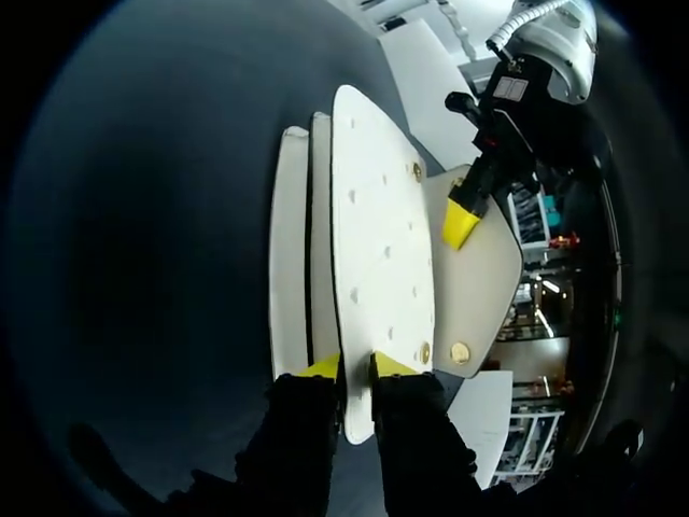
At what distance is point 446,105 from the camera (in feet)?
0.38

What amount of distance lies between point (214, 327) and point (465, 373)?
0.18 m

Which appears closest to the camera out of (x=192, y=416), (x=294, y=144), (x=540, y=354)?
(x=192, y=416)

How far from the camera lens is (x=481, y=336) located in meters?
0.15

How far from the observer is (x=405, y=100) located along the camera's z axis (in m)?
0.36

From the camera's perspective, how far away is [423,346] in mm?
168

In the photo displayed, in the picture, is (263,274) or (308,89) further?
(308,89)

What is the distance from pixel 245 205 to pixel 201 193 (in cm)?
2.8

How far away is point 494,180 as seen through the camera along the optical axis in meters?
0.15

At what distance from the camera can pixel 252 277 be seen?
0.385 ft

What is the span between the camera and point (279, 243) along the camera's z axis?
0.13 m

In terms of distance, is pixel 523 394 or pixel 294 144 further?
pixel 523 394

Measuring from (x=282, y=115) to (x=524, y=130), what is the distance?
0.18m

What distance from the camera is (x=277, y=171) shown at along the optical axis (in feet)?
0.45

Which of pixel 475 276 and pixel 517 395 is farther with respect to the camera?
pixel 517 395

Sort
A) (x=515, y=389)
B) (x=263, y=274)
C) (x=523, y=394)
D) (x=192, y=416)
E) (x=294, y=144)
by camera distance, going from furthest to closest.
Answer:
(x=515, y=389)
(x=523, y=394)
(x=294, y=144)
(x=263, y=274)
(x=192, y=416)

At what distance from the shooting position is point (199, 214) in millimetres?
94

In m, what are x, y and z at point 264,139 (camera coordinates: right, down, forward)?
(-0.062, -0.086, 0.127)

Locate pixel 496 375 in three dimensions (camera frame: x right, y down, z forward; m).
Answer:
(0.398, 0.307, 0.503)

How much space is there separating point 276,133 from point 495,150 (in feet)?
0.54

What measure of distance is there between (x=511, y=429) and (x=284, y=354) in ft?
10.07

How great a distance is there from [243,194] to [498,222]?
0.18 meters

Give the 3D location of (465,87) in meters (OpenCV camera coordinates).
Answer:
(0.195, -0.319, 0.276)
